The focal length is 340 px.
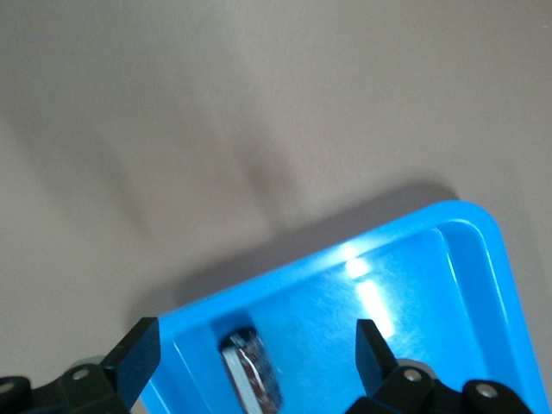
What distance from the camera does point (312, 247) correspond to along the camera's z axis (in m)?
0.24

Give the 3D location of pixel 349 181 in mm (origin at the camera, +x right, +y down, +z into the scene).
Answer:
(49, -20, 233)

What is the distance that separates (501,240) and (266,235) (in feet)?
0.51

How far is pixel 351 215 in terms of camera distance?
238 mm

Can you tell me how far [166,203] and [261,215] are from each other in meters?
0.07

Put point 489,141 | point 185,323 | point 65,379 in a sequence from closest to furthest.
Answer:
point 65,379 → point 185,323 → point 489,141

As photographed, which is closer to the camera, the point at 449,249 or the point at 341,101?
the point at 341,101

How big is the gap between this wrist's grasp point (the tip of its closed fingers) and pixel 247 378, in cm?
8.3

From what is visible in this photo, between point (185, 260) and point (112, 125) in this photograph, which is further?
point (185, 260)

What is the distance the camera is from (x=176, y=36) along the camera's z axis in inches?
8.17

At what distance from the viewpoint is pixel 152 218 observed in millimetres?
229

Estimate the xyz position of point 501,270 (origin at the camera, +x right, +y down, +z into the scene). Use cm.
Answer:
(14.8, 4.0, 21.9)

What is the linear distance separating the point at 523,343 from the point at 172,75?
299mm

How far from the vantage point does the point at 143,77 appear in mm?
211

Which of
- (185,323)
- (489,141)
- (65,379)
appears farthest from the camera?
(489,141)

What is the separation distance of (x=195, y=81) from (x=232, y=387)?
0.687 ft

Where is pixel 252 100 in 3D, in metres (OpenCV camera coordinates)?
(-0.017, -0.072, 0.218)

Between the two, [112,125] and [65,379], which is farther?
[112,125]

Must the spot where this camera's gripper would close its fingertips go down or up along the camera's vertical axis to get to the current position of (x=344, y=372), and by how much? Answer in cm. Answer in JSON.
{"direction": "down", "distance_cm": 6.6}

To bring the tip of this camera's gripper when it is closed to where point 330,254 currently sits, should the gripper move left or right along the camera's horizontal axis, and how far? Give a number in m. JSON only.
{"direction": "right", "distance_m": 0.043}

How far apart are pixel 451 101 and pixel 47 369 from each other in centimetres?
34.9

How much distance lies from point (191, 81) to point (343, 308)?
192mm

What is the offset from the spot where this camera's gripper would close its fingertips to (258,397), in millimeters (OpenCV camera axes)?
(-4, 68, 67)

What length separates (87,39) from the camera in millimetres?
205

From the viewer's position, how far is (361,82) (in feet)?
0.72

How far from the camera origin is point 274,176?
229 mm

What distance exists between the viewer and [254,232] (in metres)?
0.24
